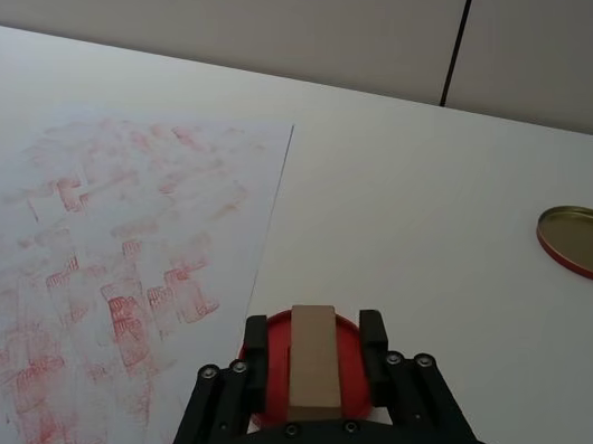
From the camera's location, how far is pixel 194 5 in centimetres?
45.3

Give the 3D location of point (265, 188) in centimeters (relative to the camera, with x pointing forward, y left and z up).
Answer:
(31.1, 2.2, 2.4)

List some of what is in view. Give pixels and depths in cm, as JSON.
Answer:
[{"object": "stamp", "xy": [313, 362], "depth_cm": 15.0}]

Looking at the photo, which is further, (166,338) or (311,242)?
(311,242)

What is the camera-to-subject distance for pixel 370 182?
32.2cm

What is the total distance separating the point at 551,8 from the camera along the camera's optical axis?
0.369m

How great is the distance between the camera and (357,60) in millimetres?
441

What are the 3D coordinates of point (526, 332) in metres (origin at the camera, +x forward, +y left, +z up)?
(0.226, -0.120, -0.058)

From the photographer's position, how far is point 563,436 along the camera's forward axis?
0.183 metres

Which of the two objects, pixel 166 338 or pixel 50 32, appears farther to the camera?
pixel 50 32

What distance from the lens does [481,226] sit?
29.0 cm

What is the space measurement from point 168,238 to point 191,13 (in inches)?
11.84

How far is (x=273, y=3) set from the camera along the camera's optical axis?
430 mm

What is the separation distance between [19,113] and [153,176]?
15.6cm

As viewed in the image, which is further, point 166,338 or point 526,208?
point 526,208

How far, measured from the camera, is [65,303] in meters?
0.226

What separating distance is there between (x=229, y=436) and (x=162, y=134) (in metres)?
0.288

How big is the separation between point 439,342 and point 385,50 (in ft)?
1.021
